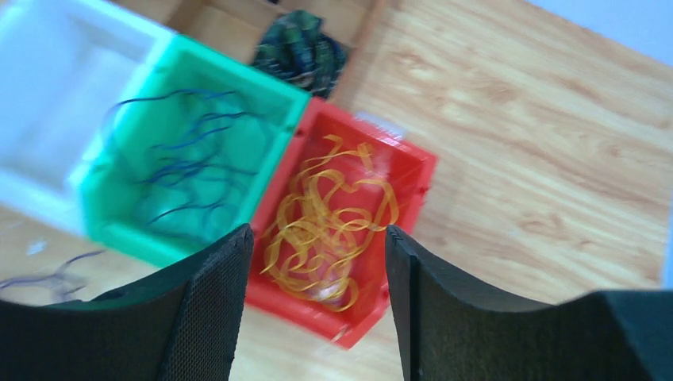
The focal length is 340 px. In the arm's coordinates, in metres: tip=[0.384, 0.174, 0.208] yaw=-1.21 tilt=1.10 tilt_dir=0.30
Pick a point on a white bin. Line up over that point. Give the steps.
White bin: at (82, 49)
Where the gripper would land: (303, 252)
Error right in the image ≈ -0.223 m
Error up in the image ≈ 0.193 m
Image right, in the arm's axes = (cos(yaw), sin(yaw)) = (cos(-1.21), sin(-1.21)) = (0.353, -0.936)
Image up, in the arm's axes = (-sin(yaw), cos(yaw)) = (0.936, 0.353)
Move = error right × image right + error up × image up = -0.223 × (0.353, -0.936) + 0.193 × (0.936, 0.353) = (0.102, 0.277) m
Goal = tip + move = (0.384, 0.174) + (0.102, 0.277) = (0.486, 0.451) m
Length of the move = √(0.102² + 0.277²) = 0.295 m
Lined up to begin with (within 0.02 m)? 0.295 ≥ 0.02, so no
